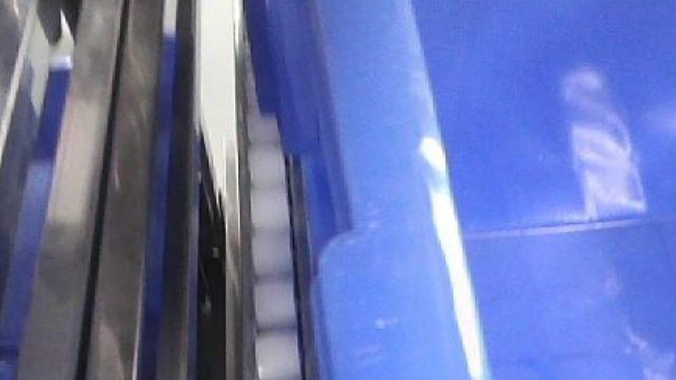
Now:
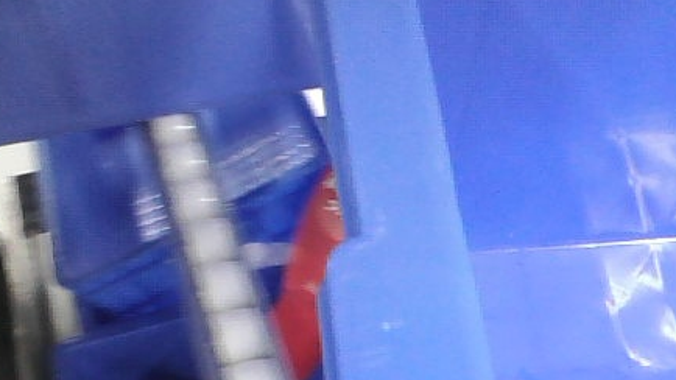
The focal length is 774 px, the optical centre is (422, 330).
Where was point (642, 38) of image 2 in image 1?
out of view
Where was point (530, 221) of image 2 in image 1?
[526, 181]
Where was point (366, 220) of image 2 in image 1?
moved
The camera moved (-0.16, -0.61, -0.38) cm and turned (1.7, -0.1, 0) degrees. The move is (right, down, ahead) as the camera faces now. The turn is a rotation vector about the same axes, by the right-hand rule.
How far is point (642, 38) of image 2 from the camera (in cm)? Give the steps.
Match in image 1: out of view, so can't triangulate
Estimated depth ≈ 23.4 cm
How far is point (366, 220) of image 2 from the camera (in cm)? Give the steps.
Match in image 1: it moved, so can't triangulate
Estimated depth ≈ 12.5 cm
